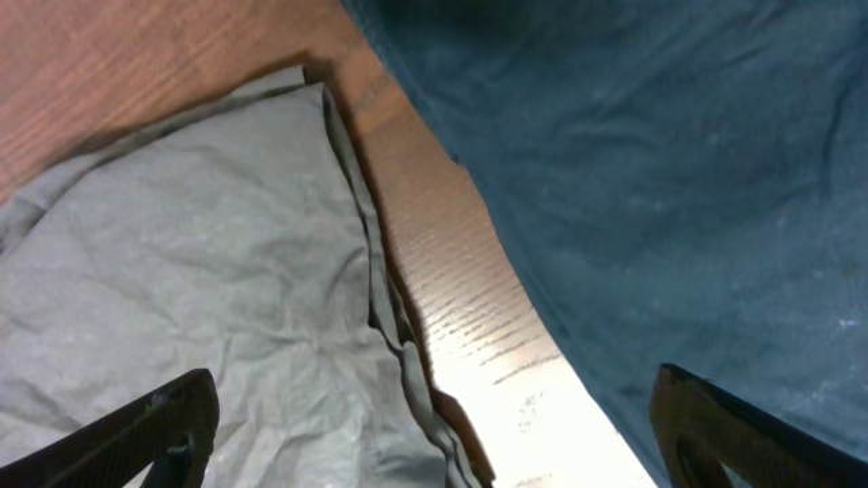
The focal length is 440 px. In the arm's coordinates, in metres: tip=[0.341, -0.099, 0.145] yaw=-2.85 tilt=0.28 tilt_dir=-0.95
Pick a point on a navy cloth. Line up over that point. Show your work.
Navy cloth: pixel (648, 122)
Where the gripper would land: (457, 259)
Gap right in the image ≈ 0.096 m
Gap up in the image ≈ 0.075 m
Image right, in the arm's axes = (cos(yaw), sin(yaw)) = (cos(-2.85), sin(-2.85)) = (-0.958, -0.287)
Image up, in the arm's axes = (-sin(yaw), cos(yaw)) = (0.287, -0.958)
Move = gap right · image right + gap up · image up = 0.096 · (-0.958, -0.287) + 0.075 · (0.287, -0.958) = (-0.070, -0.099) m
Goal = tip + move = (0.341, -0.099) + (-0.070, -0.099) = (0.271, -0.198) m
Length of the move = √((-0.070)² + (-0.099)²) = 0.121 m
Lined up already (within 0.02 m)? 0.121 ≥ 0.02, so no
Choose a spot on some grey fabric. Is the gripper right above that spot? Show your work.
Grey fabric: pixel (191, 259)
Where the gripper would land: (457, 259)
Gap right in the image ≈ -0.160 m
Gap up in the image ≈ -0.005 m
Image right, in the arm's axes = (cos(yaw), sin(yaw)) = (cos(-2.85), sin(-2.85)) = (-0.958, -0.287)
Image up, in the arm's axes = (-sin(yaw), cos(yaw)) = (0.287, -0.958)
Move = gap right · image right + gap up · image up = -0.160 · (-0.958, -0.287) + (-0.005) · (0.287, -0.958) = (0.152, 0.051) m
Goal = tip + move = (0.341, -0.099) + (0.152, 0.051) = (0.493, -0.048) m
Length of the move = √(0.152² + 0.051²) = 0.160 m
Lined up (within 0.02 m)? 0.160 ≥ 0.02, so no
